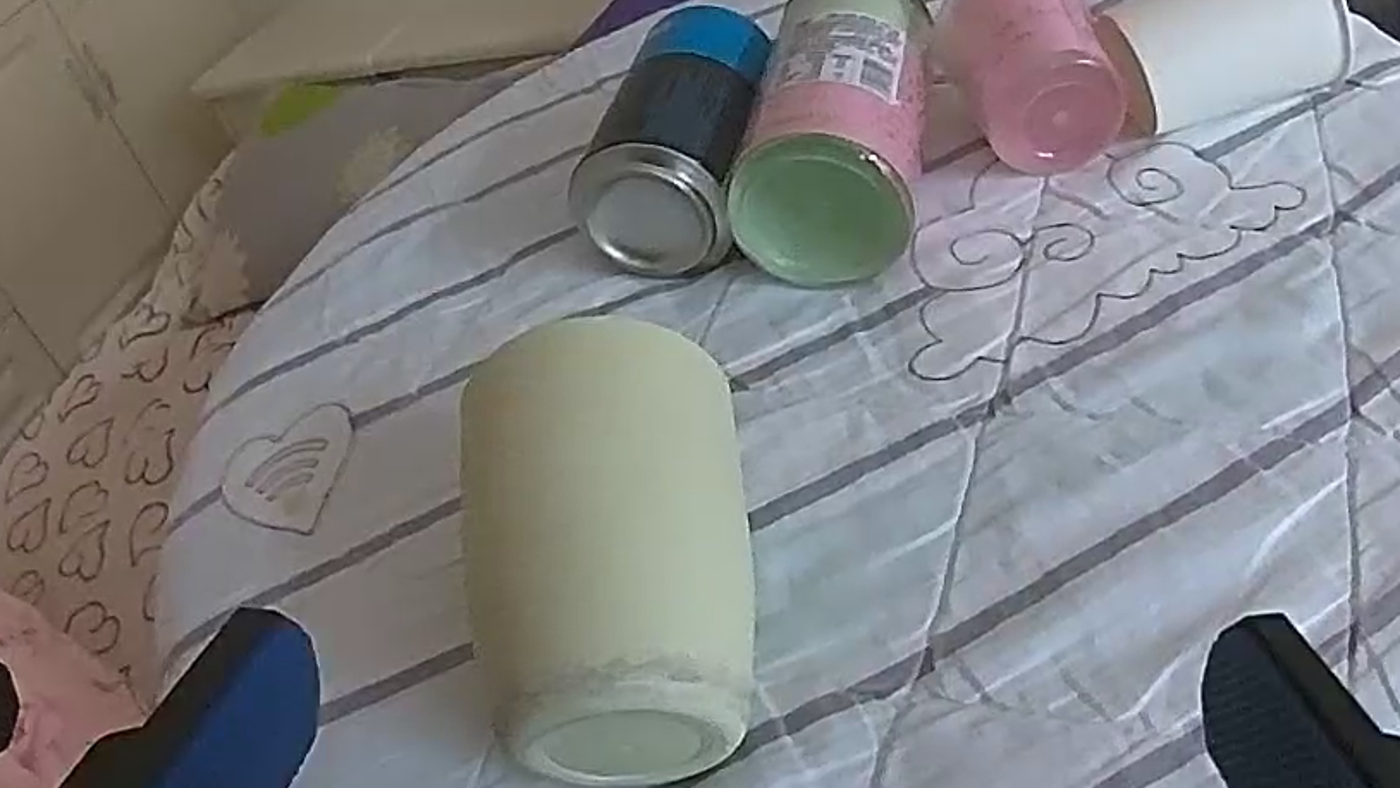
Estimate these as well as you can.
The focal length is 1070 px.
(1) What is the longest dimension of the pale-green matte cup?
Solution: It measures roughly 12.0 cm.
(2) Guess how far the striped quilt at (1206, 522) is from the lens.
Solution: Estimated at 26.1 cm.
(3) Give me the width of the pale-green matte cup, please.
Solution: I'd say 7.1 cm.
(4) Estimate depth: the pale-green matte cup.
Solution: That's 23.5 cm.
